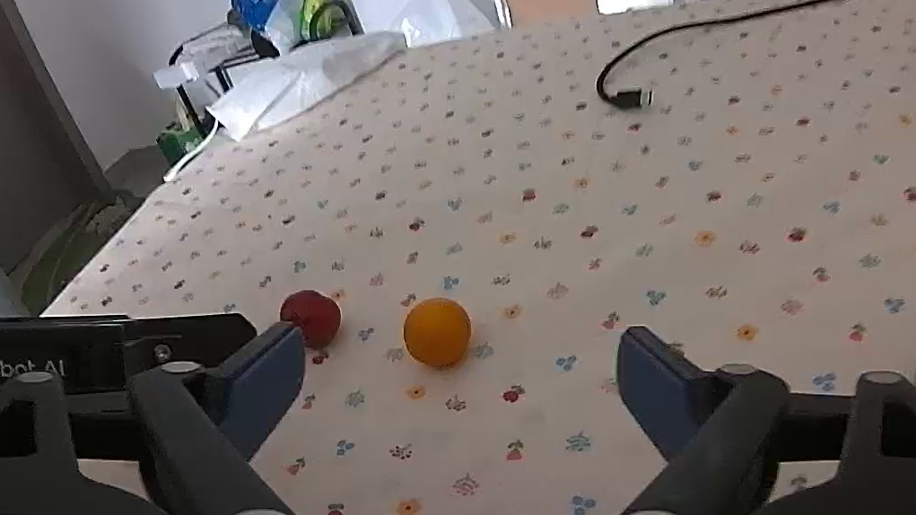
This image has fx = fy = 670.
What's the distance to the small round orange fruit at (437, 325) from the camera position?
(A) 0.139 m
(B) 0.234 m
B
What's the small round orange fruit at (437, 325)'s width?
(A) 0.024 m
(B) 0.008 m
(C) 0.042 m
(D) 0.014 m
A
